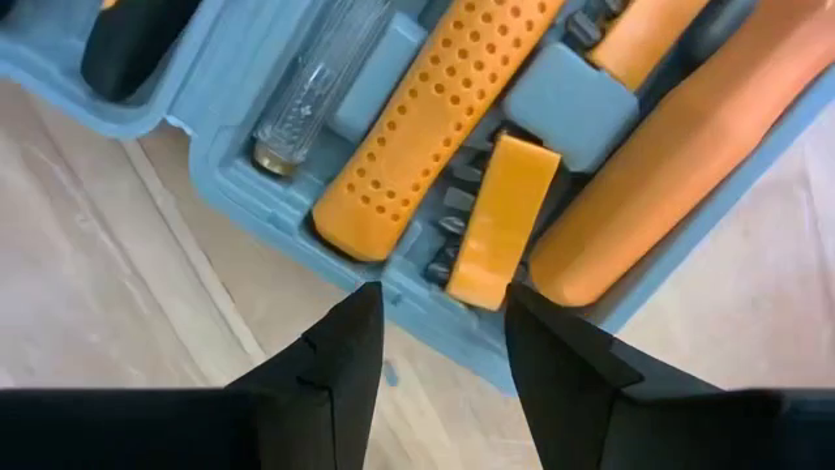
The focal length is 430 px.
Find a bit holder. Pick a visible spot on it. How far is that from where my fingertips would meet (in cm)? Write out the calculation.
Where the fingertips would meet: pixel (459, 306), depth ≈ 10.9 cm
Bit holder: pixel (496, 214), depth ≈ 11.4 cm
Ahead = object depth - fingertip depth = 11.4 - 10.9 = 0.5 cm
Right of the fingertips ≈ 1.0 cm
Down from the fingertips ≈ -2.4 cm
Straight-line distance = √(ahead² + right² + down²) = √(0.5² + 1.0² + (-2.4)²) = 2.6 cm
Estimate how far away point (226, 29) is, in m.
0.103
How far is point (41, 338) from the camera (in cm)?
15.1
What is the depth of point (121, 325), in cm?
14.9
